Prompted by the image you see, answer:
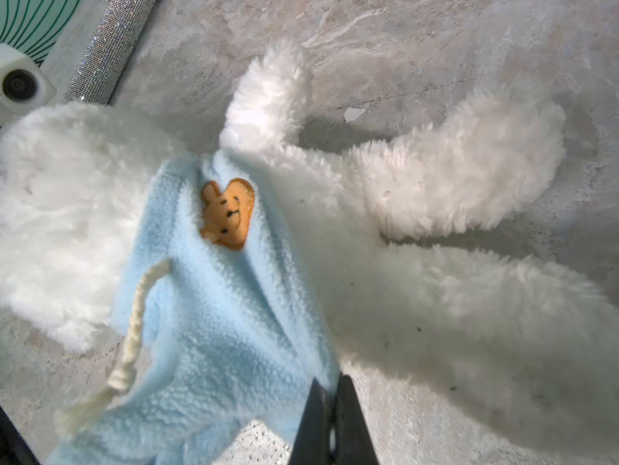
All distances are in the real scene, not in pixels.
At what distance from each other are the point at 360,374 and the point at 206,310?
0.136m

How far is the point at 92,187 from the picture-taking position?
15.0 cm

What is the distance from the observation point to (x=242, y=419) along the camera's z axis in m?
0.112

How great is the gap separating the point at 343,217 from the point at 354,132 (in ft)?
0.398

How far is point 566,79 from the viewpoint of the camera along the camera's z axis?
0.663 feet

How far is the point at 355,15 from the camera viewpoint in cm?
29.1

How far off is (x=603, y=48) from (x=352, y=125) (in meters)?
0.194

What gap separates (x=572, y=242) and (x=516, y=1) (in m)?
0.198

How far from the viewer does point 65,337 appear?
0.531 feet

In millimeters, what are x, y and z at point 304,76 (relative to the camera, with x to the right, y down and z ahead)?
(-2, -93, 184)

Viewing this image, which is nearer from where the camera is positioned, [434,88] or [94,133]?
[94,133]

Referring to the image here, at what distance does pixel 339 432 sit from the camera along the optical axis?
7.0 cm

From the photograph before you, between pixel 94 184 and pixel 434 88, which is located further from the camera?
pixel 434 88

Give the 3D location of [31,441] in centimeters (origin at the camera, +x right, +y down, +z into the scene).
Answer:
(-26.5, 18.7, 30.6)

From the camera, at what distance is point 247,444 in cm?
22.6

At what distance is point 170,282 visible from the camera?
0.126 metres

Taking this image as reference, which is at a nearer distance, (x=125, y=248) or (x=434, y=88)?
(x=125, y=248)
